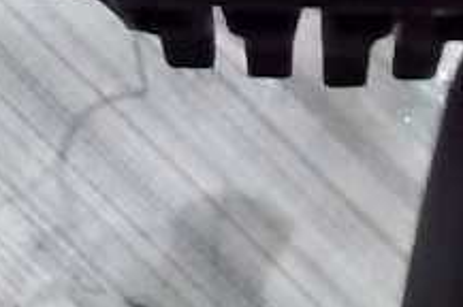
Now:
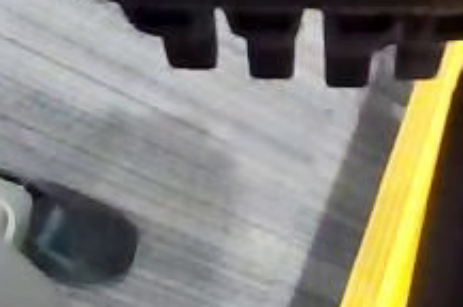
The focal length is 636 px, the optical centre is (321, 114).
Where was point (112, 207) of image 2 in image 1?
out of view
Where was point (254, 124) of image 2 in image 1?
out of view
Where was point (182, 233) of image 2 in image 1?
out of view
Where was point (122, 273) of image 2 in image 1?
out of view
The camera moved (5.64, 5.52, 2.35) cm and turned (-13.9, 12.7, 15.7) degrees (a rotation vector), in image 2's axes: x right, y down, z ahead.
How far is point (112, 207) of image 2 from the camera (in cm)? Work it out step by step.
Match in image 1: out of view, so can't triangulate
Depth by eye ≈ 57.3 cm
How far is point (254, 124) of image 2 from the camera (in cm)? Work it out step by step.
Match in image 1: out of view, so can't triangulate
Depth by eye ≈ 65.2 cm
